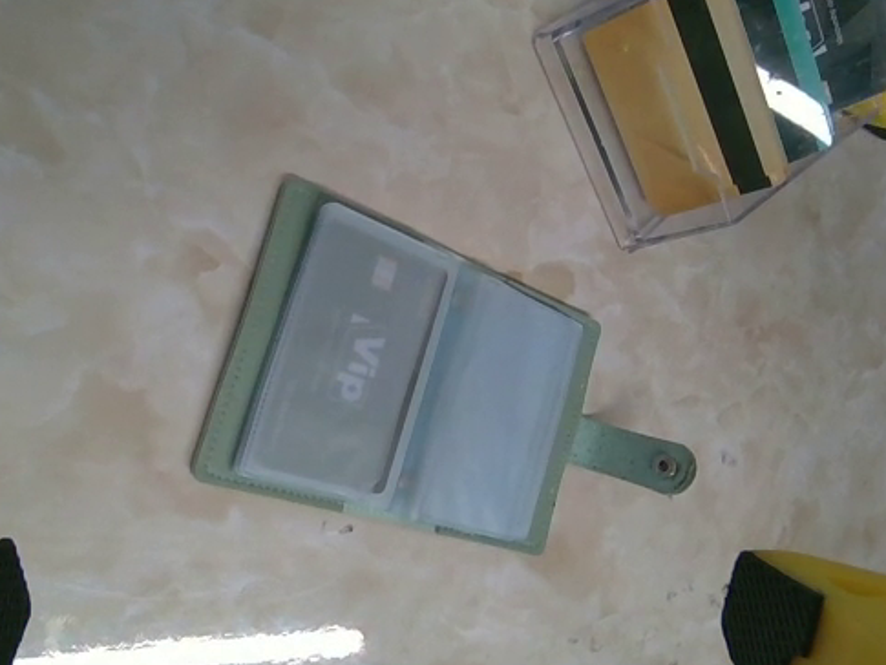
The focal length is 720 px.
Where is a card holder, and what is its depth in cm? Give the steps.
Position in the image: (501, 422)
Opposite edges: (422, 526), (503, 276)
Size in the image = sqrt((503 - 422)^2 + (526 - 276)^2) = 263 px
Actual size: about 10.1 cm
Depth = focal length * actual size / size in the image = 720 * 10.1 / 263 = 27.7 cm
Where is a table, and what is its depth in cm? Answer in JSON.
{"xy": [72, 148], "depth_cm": 20.9}
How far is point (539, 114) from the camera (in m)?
0.302
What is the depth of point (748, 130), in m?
0.294
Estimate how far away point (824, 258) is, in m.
0.421
